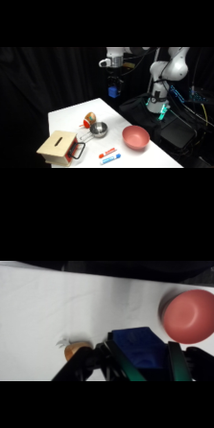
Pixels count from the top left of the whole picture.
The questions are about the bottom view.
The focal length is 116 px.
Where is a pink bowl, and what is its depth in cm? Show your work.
Pixel: (188, 315)
Opposite edges: (187, 290), (187, 343)
Size in pixels = 343 - 290 = 53 px
Actual size ~ 17.2 cm
Depth = focal length * actual size / size in pixels = 116 * 17.2 / 53 = 37.6 cm
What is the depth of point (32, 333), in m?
0.454
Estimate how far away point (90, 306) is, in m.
0.422
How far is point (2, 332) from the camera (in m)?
0.456
